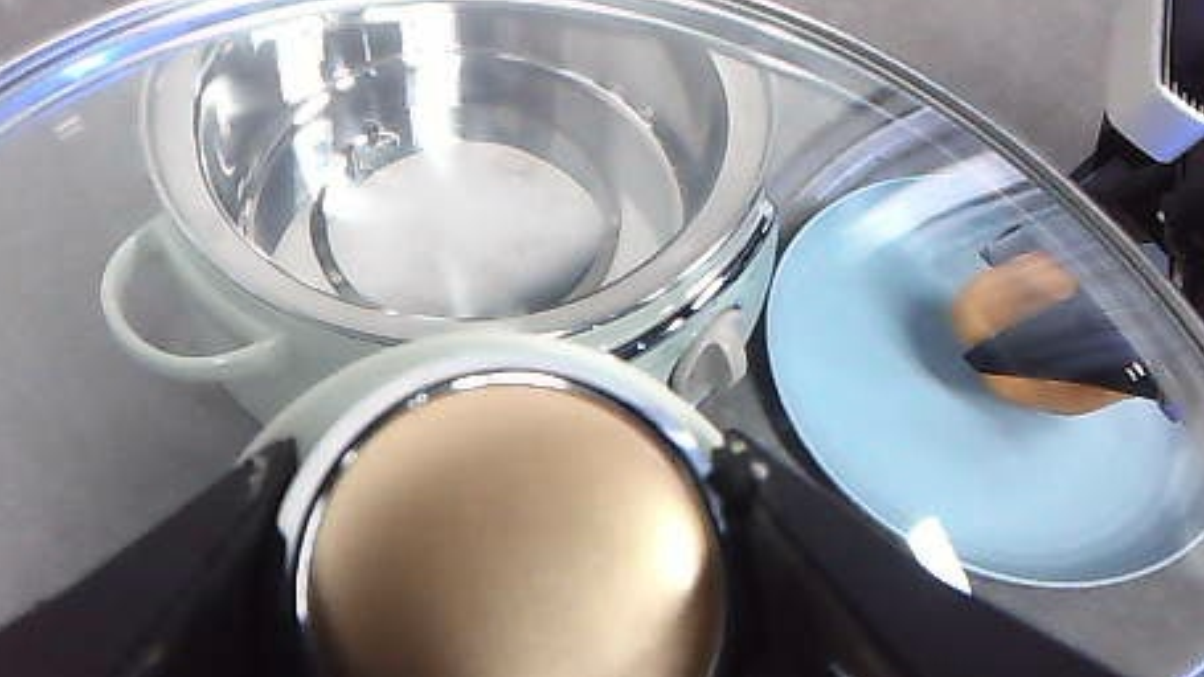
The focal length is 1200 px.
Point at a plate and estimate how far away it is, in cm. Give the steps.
Position in the image: (1043, 501)
Edge pixels: (821, 215), (1109, 580)
Size in the image = sqrt((1109 - 821)^2 + (580 - 215)^2) = 465 px
Real size ≈ 19.3 cm
Distance = focal length * real size / size in the image = 1200 * 19.3 / 465 = 49.8 cm
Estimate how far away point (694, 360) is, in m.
0.431
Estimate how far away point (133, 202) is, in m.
0.580
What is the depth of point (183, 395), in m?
0.521
